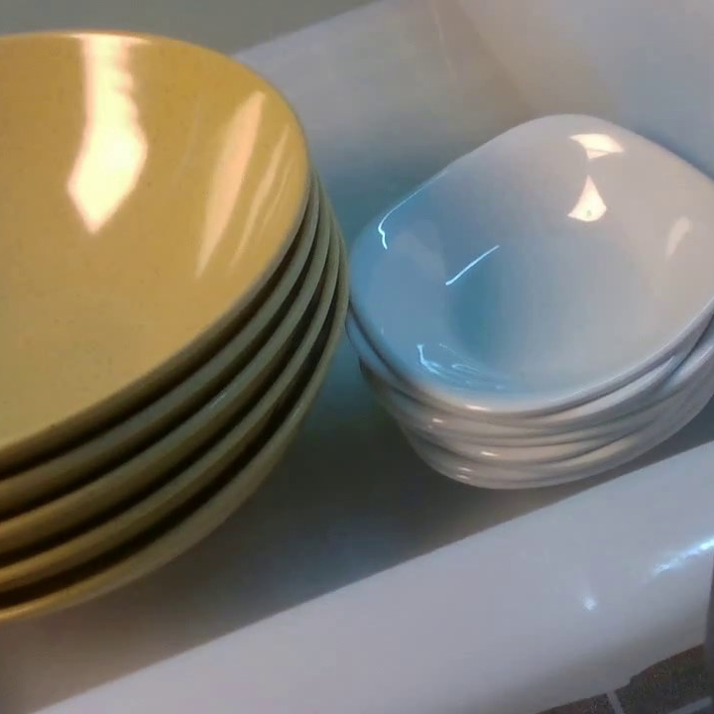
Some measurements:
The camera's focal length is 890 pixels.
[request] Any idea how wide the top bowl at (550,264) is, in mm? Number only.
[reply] 126
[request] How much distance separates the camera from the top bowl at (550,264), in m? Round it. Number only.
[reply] 0.33
